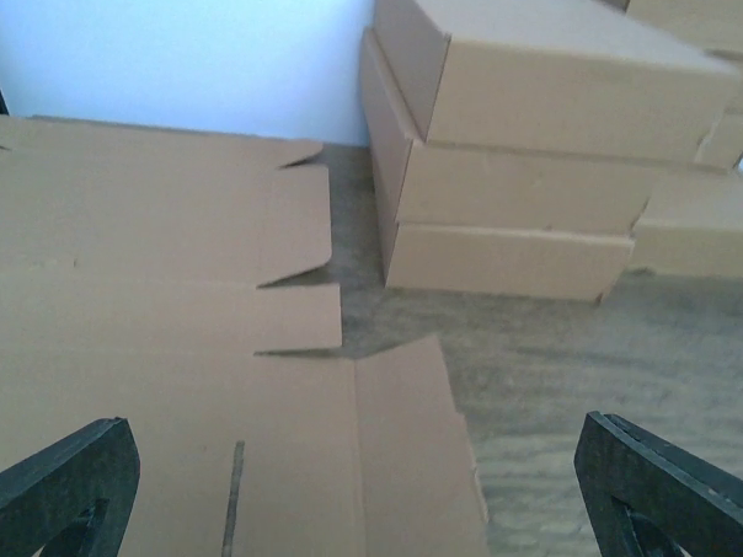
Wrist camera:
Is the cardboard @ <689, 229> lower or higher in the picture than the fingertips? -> Higher.
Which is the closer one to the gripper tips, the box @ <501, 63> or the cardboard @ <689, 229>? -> The box.
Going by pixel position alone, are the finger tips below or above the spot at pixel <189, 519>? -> Above.
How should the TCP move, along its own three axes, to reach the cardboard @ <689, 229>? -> Right 28.4 cm; down 6.7 cm; forward 31.1 cm.
